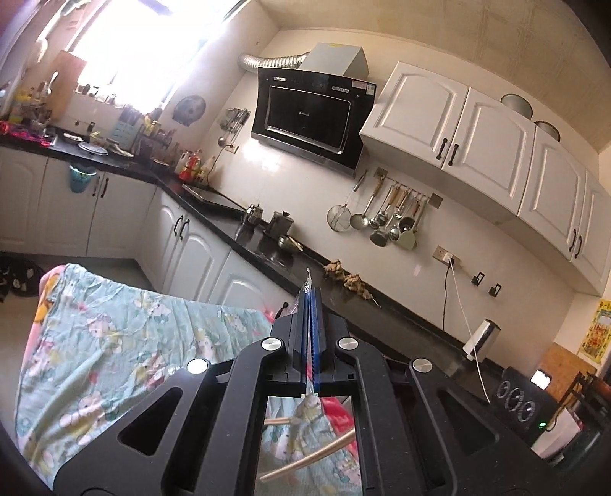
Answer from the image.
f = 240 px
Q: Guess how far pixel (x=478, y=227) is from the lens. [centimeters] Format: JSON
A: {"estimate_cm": 108.5}
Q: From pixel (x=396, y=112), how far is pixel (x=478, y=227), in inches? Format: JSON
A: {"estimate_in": 31.1}
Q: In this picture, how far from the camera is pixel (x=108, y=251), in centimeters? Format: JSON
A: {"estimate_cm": 118.9}
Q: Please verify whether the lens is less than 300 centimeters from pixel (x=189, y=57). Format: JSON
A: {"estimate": true}
